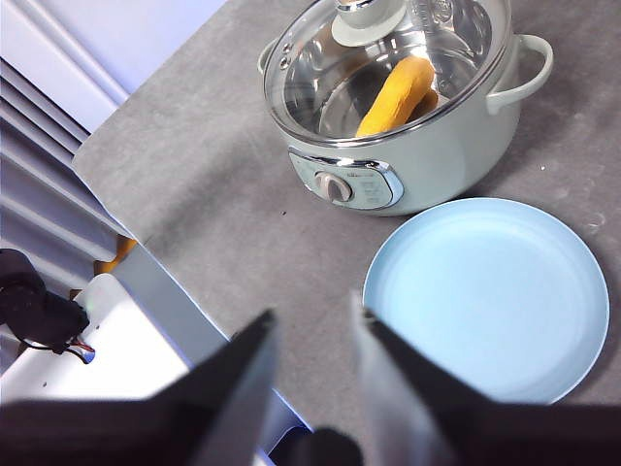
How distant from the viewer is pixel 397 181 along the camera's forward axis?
39.6cm

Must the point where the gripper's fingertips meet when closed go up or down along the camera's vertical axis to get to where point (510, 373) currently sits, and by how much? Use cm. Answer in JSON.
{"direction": "down", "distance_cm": 8.9}

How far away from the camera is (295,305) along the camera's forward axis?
0.472m

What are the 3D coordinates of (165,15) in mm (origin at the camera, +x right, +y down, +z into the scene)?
(-474, -672, 1364)

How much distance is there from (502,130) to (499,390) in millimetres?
229

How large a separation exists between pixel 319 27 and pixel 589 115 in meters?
0.300

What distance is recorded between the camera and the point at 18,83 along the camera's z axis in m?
1.270

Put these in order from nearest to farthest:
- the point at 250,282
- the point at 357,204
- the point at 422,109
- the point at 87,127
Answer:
the point at 357,204 < the point at 422,109 < the point at 250,282 < the point at 87,127

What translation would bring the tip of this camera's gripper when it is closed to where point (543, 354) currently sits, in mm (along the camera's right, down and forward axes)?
(182, 74, 221)

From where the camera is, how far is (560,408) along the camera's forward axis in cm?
5.9

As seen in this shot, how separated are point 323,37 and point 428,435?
0.487 m

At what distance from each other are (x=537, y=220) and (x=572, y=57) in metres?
0.232

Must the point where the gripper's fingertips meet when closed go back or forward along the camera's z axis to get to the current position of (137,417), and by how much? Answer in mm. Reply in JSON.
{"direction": "back", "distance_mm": 79}

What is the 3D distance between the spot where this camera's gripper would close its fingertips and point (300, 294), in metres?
0.346

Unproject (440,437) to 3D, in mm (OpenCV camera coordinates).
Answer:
(19, 32, 69)

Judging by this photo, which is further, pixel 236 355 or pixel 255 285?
pixel 255 285

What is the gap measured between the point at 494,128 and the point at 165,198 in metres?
0.457

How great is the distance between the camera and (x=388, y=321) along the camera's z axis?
1.363ft

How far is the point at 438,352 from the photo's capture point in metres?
0.385

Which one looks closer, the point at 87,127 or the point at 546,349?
the point at 546,349

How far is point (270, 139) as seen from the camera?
623 mm

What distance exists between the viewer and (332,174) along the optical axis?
411mm

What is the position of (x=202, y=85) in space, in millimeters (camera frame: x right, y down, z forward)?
(-200, -252, 759)

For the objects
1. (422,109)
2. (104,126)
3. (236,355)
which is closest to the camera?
(236,355)

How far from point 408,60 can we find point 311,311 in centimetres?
28.3

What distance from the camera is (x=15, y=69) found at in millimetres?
1241

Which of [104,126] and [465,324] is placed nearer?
[465,324]
